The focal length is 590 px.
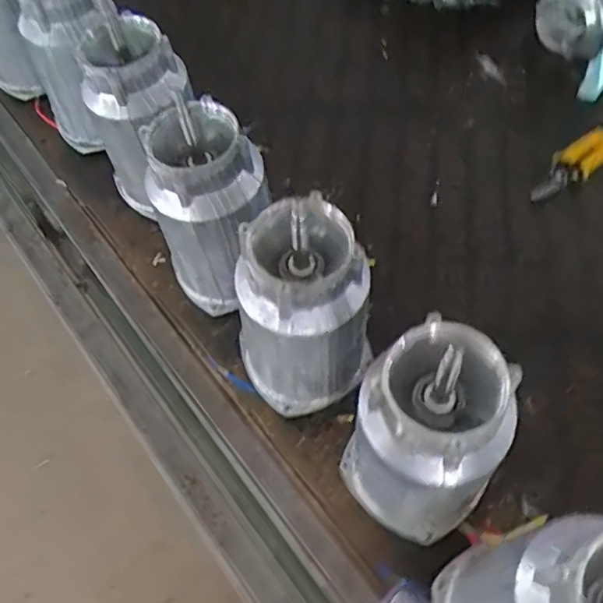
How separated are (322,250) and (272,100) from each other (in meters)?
0.474

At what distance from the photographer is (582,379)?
2.075 ft

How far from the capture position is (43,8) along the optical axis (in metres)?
0.660

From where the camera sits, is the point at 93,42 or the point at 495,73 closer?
the point at 93,42

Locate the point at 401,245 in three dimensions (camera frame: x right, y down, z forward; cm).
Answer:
(12.5, -7.0, 72.9)

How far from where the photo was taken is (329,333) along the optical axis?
50.9 centimetres

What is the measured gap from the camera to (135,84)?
637mm

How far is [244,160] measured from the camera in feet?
1.825

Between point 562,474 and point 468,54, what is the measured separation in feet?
2.079

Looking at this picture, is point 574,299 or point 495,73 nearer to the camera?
point 574,299

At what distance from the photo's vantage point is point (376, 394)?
1.387 feet

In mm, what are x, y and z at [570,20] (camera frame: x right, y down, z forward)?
(387, -404, 843)

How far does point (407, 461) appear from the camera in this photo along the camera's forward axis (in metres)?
0.437

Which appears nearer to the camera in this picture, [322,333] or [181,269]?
[322,333]

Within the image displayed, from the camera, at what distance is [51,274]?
0.760 metres

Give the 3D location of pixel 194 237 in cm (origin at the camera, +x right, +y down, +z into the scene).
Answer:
(-10.9, -6.5, 59.6)

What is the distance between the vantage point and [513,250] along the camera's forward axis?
0.711 meters

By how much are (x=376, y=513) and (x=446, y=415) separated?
0.179 m

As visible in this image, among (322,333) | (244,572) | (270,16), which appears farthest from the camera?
(270,16)

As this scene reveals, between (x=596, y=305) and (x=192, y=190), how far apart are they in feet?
1.559

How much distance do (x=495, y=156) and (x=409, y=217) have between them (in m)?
0.153

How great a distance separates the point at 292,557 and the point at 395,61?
0.727m

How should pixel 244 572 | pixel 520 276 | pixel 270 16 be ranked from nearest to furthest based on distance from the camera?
pixel 244 572
pixel 520 276
pixel 270 16
